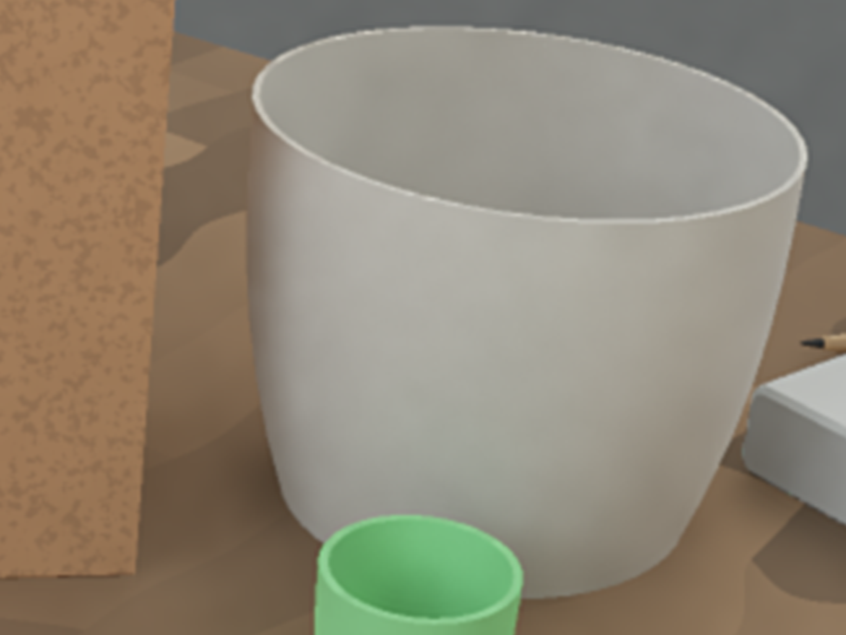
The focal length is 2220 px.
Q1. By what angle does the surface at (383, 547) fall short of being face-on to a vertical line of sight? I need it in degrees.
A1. 89 deg.

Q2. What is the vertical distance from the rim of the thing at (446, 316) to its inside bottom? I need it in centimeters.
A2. 6 cm.

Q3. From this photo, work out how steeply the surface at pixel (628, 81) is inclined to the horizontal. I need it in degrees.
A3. 90 deg.

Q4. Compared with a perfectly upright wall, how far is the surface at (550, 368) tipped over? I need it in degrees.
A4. 5 deg.

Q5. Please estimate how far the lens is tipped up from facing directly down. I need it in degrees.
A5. 65 deg.

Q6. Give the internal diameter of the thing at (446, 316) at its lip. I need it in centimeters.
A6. 9 cm.

